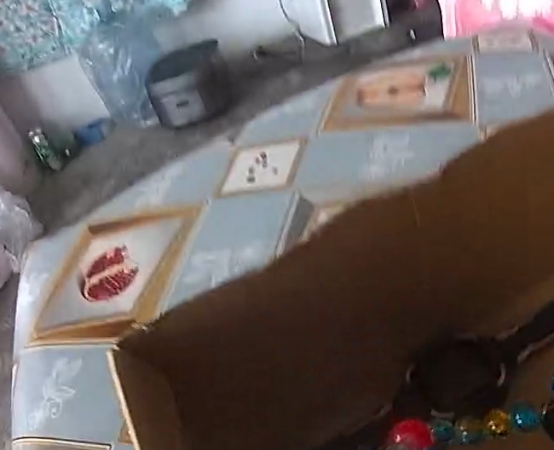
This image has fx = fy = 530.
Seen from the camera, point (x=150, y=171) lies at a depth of 148.6 centimetres.
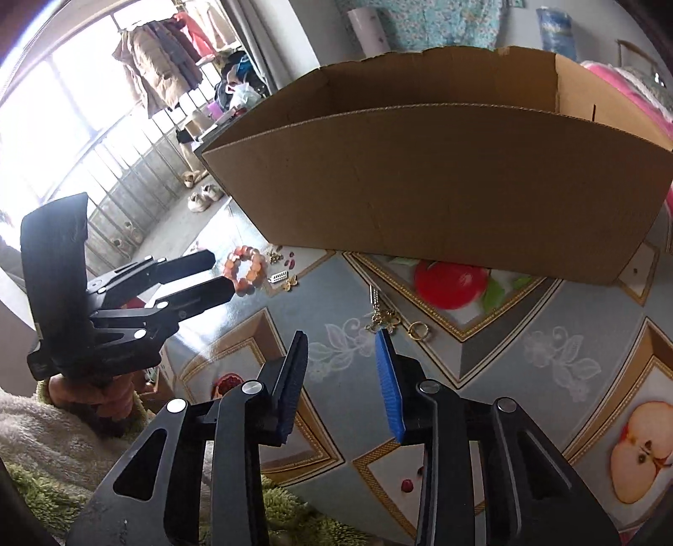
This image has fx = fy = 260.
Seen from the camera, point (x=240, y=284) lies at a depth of 22.0 centimetres.
